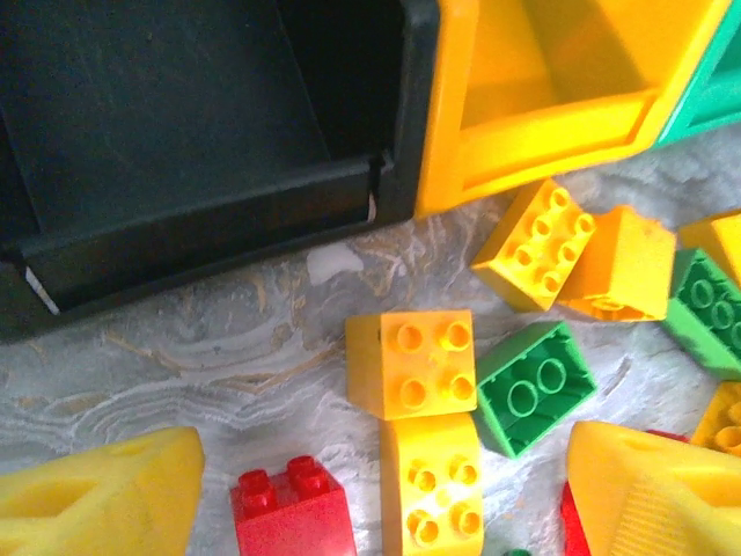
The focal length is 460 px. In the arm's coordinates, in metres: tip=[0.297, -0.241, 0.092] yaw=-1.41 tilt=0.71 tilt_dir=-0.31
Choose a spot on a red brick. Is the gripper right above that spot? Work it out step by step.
Red brick: pixel (291, 504)
Going straight down, the gripper lands at: (305, 410)
Error right in the picture ≈ -0.011 m
Error up in the picture ≈ -0.023 m
Picture right, in the arm's axes = (cos(yaw), sin(yaw)) = (cos(-1.41), sin(-1.41)) = (0.160, -0.987)
Picture up, in the arm's axes = (-sin(yaw), cos(yaw)) = (0.987, 0.160)
Move = error right × picture right + error up × picture up = -0.011 × (0.160, -0.987) + (-0.023) × (0.987, 0.160) = (-0.024, 0.007) m
Goal = tip + move = (0.297, -0.241) + (-0.024, 0.007) = (0.273, -0.234) m
Length of the move = √((-0.024)² + 0.007²) = 0.025 m
Lined up (within 0.02 m)? 0.025 ≥ 0.02, so no
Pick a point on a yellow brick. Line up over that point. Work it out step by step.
Yellow brick: pixel (411, 363)
Going straight down, the gripper lands at: (305, 410)
Error right in the picture ≈ 0.023 m
Error up in the picture ≈ 0.018 m
Picture right, in the arm's axes = (cos(yaw), sin(yaw)) = (cos(-1.41), sin(-1.41)) = (0.160, -0.987)
Picture up, in the arm's axes = (-sin(yaw), cos(yaw)) = (0.987, 0.160)
Move = error right × picture right + error up × picture up = 0.023 × (0.160, -0.987) + 0.018 × (0.987, 0.160) = (0.021, -0.020) m
Goal = tip + move = (0.297, -0.241) + (0.021, -0.020) = (0.318, -0.261) m
Length of the move = √(0.021² + (-0.020)²) = 0.029 m
Lined up before moving (within 0.02 m)? 0.029 ≥ 0.02, so no
